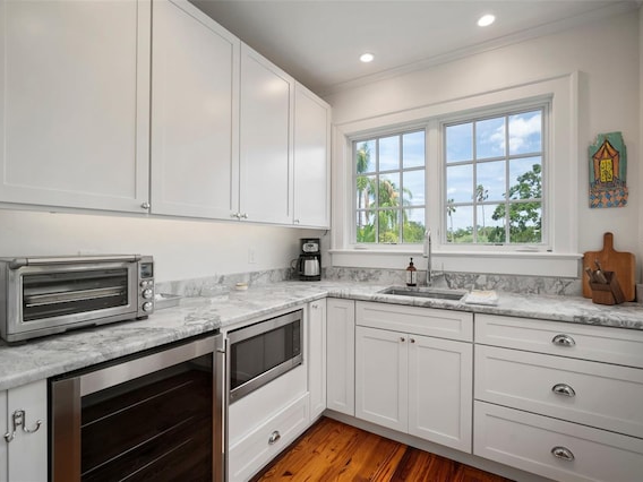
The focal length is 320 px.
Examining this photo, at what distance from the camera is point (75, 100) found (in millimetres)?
1221

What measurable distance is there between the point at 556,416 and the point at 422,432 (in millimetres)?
703

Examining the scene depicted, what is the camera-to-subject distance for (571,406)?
158cm

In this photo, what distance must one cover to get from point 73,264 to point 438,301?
1757 mm

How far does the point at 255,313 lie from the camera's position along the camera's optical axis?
163 centimetres

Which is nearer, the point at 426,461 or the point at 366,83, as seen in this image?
the point at 426,461

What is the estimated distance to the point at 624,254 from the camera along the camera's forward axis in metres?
1.86

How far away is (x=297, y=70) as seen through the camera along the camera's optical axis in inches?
104

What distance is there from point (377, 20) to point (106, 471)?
256 centimetres

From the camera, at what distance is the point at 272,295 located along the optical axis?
206 centimetres

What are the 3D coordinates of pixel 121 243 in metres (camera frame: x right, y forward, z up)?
(-1.04, 1.69, -0.01)

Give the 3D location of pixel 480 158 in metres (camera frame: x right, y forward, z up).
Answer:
(1.21, 2.47, 0.62)

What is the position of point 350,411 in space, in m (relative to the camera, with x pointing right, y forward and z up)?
(0.19, 2.18, -1.14)

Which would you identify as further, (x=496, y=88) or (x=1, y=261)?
(x=496, y=88)

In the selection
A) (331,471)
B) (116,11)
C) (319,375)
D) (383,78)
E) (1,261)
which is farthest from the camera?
(383,78)

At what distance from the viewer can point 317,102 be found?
2691 mm

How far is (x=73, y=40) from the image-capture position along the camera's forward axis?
3.97 ft

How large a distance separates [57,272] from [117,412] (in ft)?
1.71

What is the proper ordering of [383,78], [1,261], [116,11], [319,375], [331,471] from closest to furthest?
[1,261] < [116,11] < [331,471] < [319,375] < [383,78]

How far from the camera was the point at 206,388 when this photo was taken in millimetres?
1386

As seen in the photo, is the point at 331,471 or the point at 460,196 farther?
the point at 460,196

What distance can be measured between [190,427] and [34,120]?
1283 mm

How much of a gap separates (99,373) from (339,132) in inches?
98.8
